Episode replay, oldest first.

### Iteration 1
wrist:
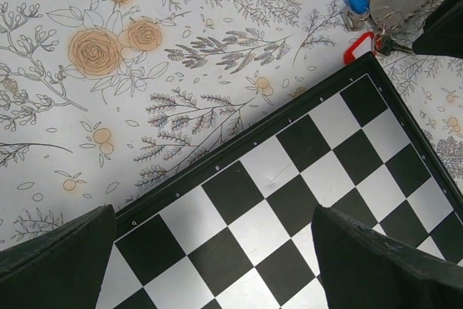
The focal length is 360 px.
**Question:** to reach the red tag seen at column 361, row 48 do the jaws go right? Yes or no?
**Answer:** yes


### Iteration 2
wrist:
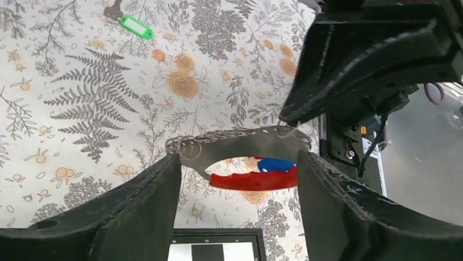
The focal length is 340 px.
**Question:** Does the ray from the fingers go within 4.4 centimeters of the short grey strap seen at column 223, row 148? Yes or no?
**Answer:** no

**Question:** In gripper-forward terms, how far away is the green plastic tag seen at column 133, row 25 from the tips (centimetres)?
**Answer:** 33.1 centimeters


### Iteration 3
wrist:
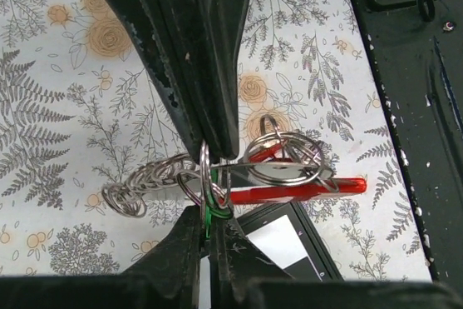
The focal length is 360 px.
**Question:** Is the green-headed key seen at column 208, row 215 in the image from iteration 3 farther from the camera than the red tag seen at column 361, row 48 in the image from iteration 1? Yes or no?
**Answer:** no


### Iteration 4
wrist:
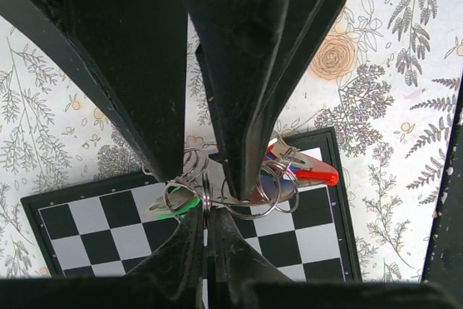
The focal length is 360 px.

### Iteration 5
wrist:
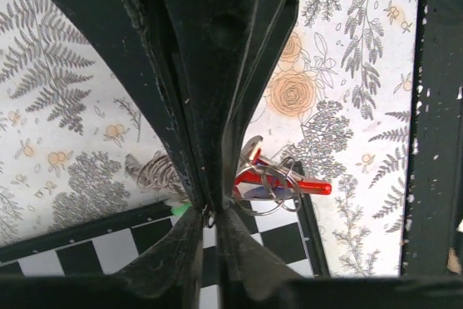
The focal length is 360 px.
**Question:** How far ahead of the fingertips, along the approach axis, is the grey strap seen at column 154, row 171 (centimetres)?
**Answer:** 12.9 centimeters

